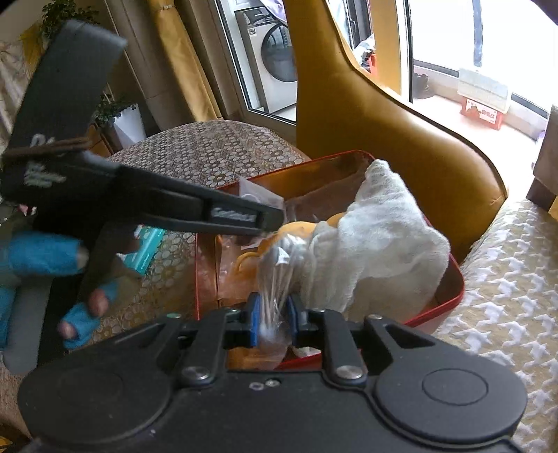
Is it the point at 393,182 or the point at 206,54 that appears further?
the point at 206,54

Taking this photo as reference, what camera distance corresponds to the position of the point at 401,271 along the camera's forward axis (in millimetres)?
142

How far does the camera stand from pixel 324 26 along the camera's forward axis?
0.475 meters

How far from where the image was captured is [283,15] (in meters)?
1.243

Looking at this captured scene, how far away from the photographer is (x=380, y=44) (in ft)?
1.856

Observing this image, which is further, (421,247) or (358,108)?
(358,108)

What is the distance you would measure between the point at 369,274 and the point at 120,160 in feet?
2.141

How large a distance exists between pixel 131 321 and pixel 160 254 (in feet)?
0.299

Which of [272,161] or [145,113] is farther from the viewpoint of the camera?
[145,113]

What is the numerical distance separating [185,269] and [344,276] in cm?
19.4

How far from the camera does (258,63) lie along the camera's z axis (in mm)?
1439

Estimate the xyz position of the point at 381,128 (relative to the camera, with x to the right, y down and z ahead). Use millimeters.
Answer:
(231, -238, 494)

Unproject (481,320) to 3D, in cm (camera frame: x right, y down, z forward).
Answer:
(22.5, 8.9, 20.4)

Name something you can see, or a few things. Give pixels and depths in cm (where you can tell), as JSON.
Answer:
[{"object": "red-rimmed box", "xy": [450, 303], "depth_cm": 12.8}, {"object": "blue glove", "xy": [42, 258]}, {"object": "yellow soft toy", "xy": [296, 227]}, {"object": "teal tissue pack", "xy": [146, 247], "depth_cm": 28.6}, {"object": "white mesh cloth", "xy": [377, 244]}, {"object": "white patterned cushion", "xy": [506, 279]}]

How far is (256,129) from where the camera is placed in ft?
1.544

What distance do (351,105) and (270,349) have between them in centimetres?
58.4

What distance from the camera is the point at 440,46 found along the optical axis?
133.1cm

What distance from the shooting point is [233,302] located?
0.222 metres
